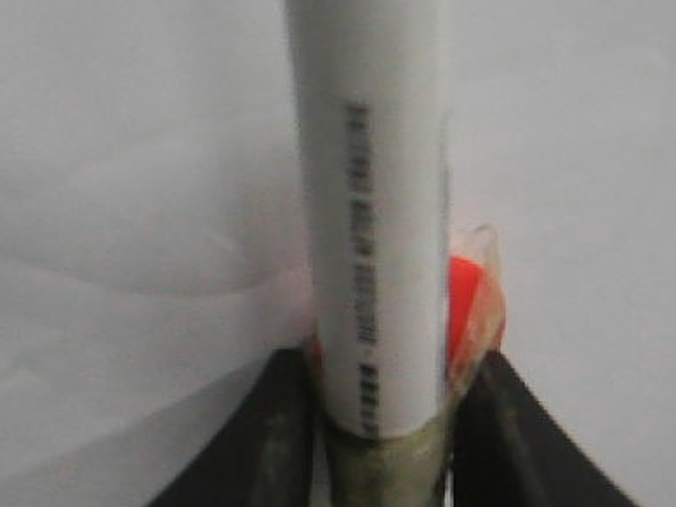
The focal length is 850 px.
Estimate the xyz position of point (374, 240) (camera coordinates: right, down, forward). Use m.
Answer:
(0.003, -0.001, 0.080)

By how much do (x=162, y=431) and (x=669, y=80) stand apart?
3.42 inches

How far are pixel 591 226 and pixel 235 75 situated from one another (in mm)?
64

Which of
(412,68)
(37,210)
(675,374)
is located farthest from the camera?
(675,374)

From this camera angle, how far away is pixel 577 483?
0.272 ft

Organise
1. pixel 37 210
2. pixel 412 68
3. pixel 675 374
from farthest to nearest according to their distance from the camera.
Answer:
pixel 675 374 > pixel 37 210 > pixel 412 68

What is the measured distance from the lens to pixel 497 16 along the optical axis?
0.344 ft

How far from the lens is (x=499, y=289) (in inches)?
5.06

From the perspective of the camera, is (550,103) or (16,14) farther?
(550,103)

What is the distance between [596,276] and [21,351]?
86 mm

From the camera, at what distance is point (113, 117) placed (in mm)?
93

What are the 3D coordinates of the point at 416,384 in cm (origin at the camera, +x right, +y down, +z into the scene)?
(0.9, 1.4, 9.5)

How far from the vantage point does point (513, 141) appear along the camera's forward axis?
0.12 m

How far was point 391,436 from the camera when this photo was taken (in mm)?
99

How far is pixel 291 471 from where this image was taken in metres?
0.10

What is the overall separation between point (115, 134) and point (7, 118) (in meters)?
0.01

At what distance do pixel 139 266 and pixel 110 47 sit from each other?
2.7 centimetres

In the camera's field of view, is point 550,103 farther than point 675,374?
No

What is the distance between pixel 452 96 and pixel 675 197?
0.161 ft

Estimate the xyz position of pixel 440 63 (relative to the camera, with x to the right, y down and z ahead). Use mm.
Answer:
(9, -17, 76)

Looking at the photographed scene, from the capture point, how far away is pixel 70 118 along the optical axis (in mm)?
92

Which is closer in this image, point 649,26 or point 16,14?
point 16,14

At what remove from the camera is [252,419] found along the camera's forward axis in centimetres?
9.4
